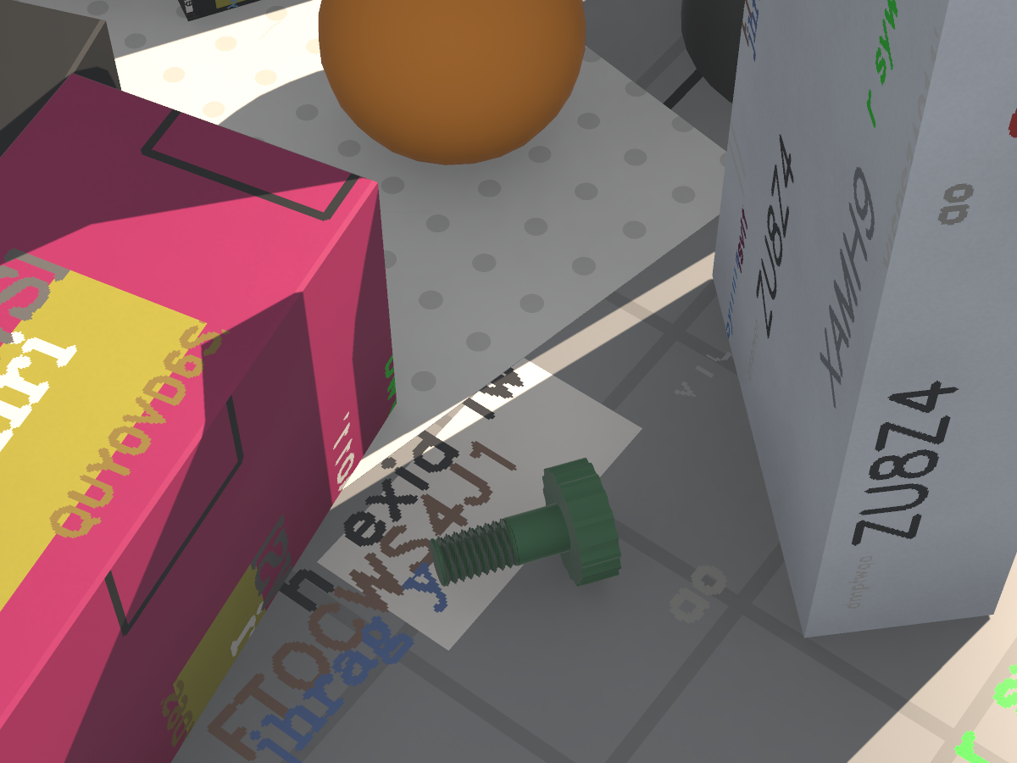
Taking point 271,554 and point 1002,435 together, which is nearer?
point 1002,435

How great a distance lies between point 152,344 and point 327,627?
77 millimetres

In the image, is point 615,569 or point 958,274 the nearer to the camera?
point 958,274

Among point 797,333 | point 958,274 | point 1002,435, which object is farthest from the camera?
point 797,333

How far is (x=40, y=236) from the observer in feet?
1.184

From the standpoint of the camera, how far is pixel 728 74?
1.548 ft

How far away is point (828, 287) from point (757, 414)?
3.01 inches

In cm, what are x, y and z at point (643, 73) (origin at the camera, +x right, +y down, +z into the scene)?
(3.2, -7.4, 48.3)

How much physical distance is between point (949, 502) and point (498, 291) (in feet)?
0.409

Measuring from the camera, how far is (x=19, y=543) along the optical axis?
0.322 m

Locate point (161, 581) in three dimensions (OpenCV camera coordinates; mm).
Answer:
(-59, 34, 341)

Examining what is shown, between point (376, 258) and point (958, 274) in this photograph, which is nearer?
point (958, 274)

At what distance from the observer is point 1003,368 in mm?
326

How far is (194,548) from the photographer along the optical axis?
34.9cm

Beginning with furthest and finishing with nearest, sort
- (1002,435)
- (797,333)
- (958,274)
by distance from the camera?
(797,333)
(1002,435)
(958,274)

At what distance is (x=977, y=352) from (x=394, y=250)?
165 mm

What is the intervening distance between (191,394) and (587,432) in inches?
4.23

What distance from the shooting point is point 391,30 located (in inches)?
16.76

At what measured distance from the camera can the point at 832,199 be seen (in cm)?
33.0

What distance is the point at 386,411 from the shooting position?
0.420 m

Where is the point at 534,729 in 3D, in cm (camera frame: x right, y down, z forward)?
(0.5, 6.6, 38.0)

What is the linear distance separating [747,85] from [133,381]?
0.131 meters

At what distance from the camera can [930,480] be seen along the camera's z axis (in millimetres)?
350
